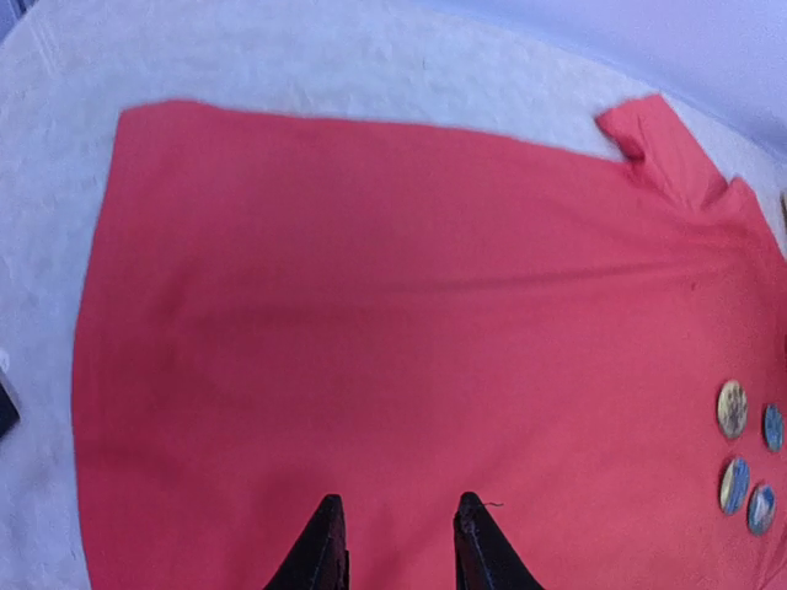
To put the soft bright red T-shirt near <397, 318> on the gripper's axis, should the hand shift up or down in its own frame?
Down.

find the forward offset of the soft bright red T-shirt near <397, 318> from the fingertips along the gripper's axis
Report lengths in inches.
Approximately 5.3 inches.

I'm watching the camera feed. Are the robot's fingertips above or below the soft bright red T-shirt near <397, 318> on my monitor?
Below.

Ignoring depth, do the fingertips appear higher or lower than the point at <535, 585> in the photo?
Higher.

